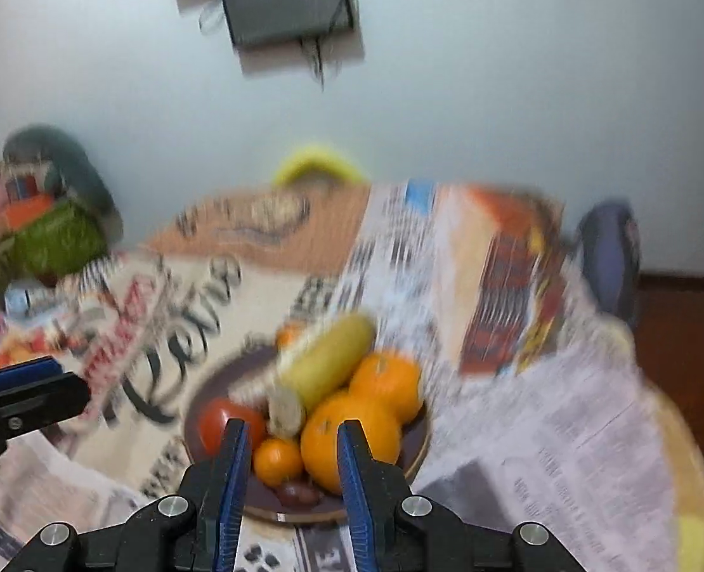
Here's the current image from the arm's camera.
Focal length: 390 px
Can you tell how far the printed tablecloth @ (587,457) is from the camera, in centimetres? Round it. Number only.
24

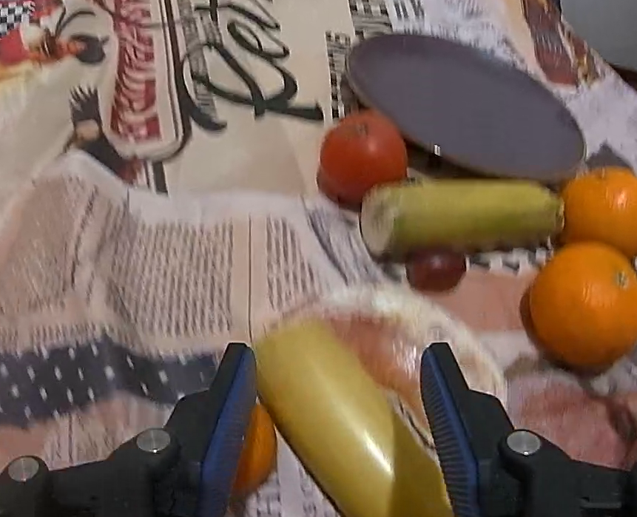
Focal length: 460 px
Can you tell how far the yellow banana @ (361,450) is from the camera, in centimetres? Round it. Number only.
13

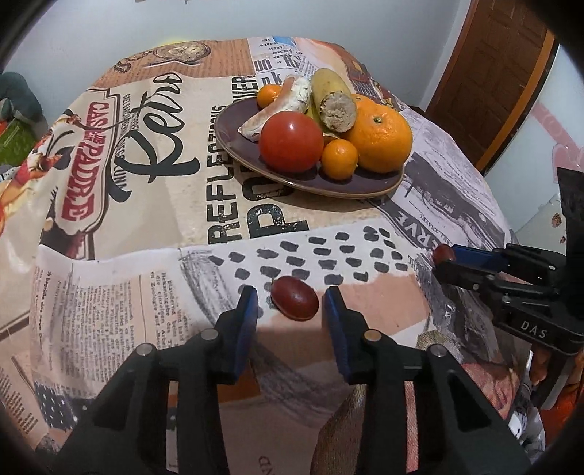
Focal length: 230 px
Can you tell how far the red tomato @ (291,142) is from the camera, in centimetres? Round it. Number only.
14

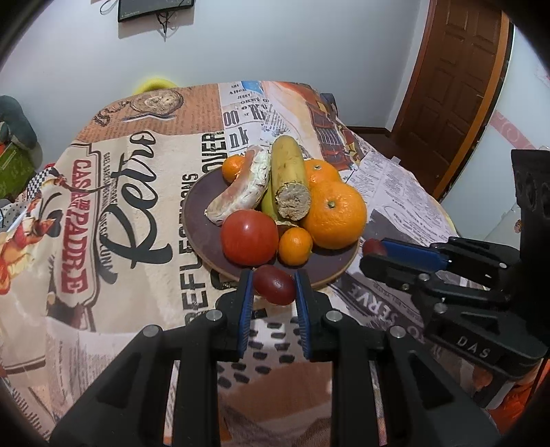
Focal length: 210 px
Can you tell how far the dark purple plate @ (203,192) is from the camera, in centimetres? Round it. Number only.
23

